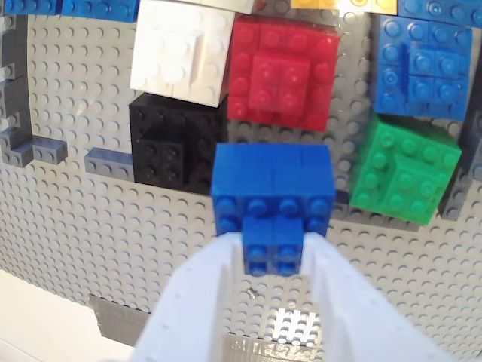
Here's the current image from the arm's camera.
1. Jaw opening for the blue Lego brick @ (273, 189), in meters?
The blue Lego brick @ (273, 189): about 0.033 meters.
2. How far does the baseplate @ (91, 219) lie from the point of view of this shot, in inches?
About 7.7 inches from the camera.
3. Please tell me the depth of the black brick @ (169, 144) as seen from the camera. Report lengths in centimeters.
Estimated at 13.3 centimeters.
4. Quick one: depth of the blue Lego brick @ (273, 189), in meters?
It's roughly 0.114 meters from the lens.
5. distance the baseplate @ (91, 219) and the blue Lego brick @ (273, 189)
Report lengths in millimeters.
Just about 126 millimeters.
